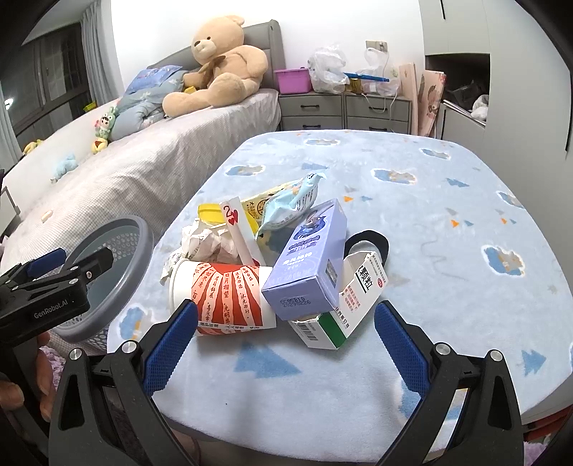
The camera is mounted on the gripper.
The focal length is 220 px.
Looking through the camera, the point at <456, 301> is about 17.2 cm away.
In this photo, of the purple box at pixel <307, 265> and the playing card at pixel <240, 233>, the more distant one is the playing card.
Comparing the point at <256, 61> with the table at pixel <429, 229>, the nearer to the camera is the table at pixel <429, 229>.
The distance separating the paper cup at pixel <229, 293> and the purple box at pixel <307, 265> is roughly 6.1 cm.
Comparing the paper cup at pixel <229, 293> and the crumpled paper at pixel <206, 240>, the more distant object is the crumpled paper.
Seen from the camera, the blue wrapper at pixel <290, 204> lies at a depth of 23.0 cm.
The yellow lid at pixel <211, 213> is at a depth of 22.6 cm.
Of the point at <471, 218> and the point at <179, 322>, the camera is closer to the point at <179, 322>.
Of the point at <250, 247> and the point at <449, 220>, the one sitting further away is the point at <449, 220>.
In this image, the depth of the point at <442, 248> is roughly 22.4 cm.
